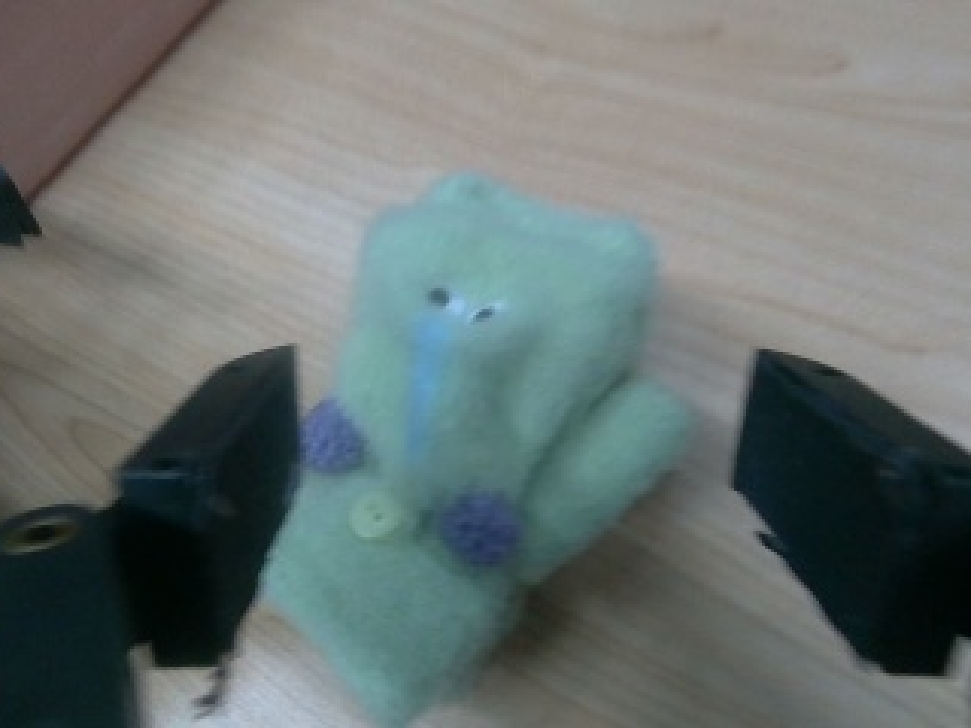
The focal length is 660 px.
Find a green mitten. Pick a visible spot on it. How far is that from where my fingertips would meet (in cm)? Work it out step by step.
Where the fingertips would meet: pixel (506, 402), depth ≈ 11.2 cm
Green mitten: pixel (493, 438), depth ≈ 13.3 cm
Ahead = object depth - fingertip depth = 13.3 - 11.2 = 2.1 cm
Right of the fingertips ≈ -0.1 cm
Down from the fingertips ≈ 0.9 cm
Straight-line distance = √(ahead² + right² + down²) = √(2.1² + (-0.1)² + 0.9²) = 2.3 cm
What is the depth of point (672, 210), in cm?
20.0
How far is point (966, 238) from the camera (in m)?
0.180
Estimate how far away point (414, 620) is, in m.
0.127
